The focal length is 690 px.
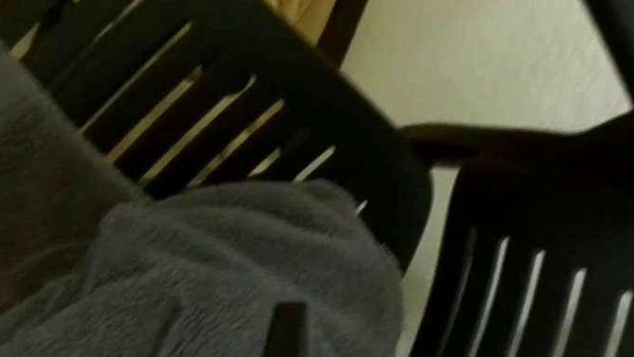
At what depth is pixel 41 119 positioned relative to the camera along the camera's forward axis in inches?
15.01

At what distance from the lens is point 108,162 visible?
0.41 meters

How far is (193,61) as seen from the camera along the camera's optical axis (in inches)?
16.01

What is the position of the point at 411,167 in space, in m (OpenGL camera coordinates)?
(0.066, 0.007, -0.481)

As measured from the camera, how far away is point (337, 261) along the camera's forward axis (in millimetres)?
392

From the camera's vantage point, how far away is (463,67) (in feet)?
2.39

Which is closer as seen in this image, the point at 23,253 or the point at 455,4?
the point at 23,253

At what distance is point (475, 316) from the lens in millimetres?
396

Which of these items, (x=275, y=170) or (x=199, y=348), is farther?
(x=275, y=170)

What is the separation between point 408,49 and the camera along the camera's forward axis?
82.6 cm

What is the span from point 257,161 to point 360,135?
0.07m

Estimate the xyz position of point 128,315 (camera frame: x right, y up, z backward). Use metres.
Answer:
(-0.090, -0.067, -0.337)

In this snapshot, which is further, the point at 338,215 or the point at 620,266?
the point at 338,215

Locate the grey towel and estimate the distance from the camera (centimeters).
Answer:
[220,279], 34.9 centimeters

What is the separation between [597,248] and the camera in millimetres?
324

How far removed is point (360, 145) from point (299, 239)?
0.334 ft

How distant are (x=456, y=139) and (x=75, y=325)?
0.27 metres

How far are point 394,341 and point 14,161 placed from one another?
0.23 metres
